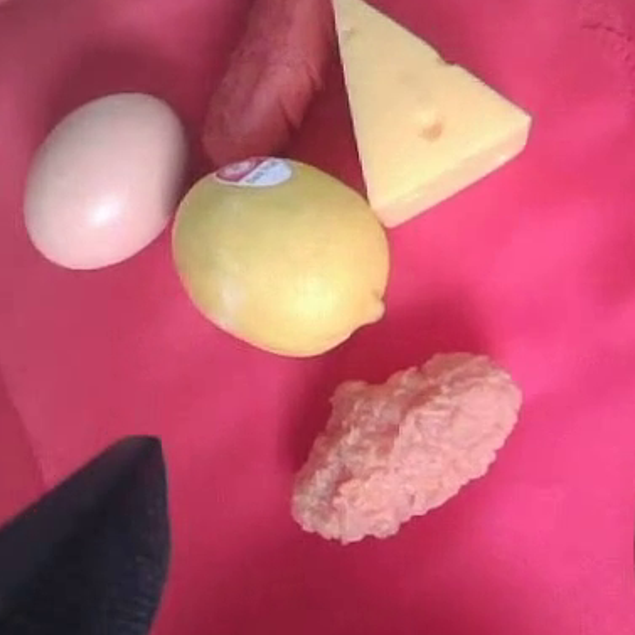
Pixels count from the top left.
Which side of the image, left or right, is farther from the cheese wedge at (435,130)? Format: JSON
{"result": "left"}
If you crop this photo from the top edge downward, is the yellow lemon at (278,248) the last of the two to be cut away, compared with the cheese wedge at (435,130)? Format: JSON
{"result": "yes"}
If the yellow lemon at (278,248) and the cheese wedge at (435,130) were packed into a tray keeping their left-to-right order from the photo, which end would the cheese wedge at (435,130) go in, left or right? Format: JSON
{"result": "right"}
